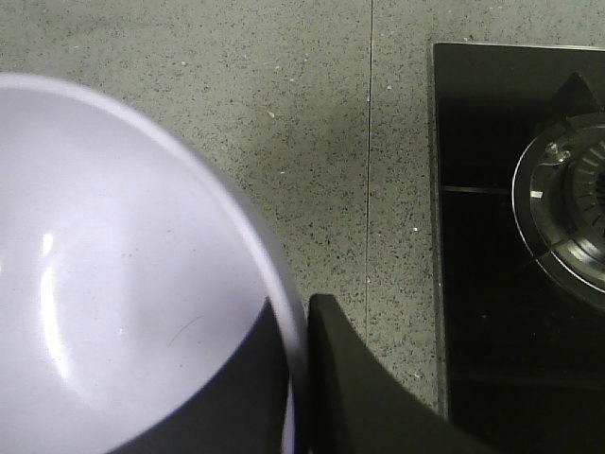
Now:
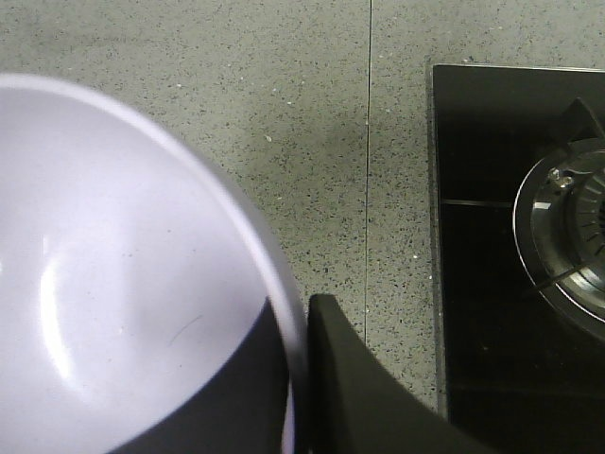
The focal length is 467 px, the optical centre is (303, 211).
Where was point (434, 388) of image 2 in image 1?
[434, 355]
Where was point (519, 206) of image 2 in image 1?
[518, 180]
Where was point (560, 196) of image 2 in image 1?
[558, 170]
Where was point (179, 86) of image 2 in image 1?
[183, 64]
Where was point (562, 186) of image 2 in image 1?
[561, 160]
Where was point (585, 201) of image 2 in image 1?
[582, 173]
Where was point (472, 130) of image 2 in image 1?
[472, 107]
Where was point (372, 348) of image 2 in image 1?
[373, 317]
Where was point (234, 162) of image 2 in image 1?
[238, 137]
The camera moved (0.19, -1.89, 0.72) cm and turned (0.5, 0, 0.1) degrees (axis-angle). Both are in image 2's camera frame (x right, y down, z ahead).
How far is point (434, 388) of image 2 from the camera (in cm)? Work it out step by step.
In image 1: (434, 355)
Lens distortion: small
With the camera's turn undone = (434, 355) rotated by (-0.5, 0, -0.1) degrees = (435, 359)
Parallax in y = 359 - 388 = -29 px
Pixels from centre = 359 - 211 = 148 px
Depth = (focal length × move down - pixels from centre × move ahead) / parallax = (467 × (-1.89) - 148 × 0.72) / (-29) = (-882.63 - 106.56) / (-29) = -989.19 / (-29) = 34.1 cm
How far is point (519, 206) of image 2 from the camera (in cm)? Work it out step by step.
In image 1: (518, 180)
Lens distortion: small
With the camera's turn undone = (518, 180) rotated by (-0.5, 0, -0.1) degrees = (518, 184)
Parallax in y = 184 - 206 = -22 px
Pixels from centre = 184 - 211 = -27 px
Depth = (focal length × move down - pixels from centre × move ahead) / parallax = (467 × (-1.89) - (-27) × 0.72) / (-22) = (-882.63 - (-19.44)) / (-22) = -863.19 / (-22) = 39.2 cm
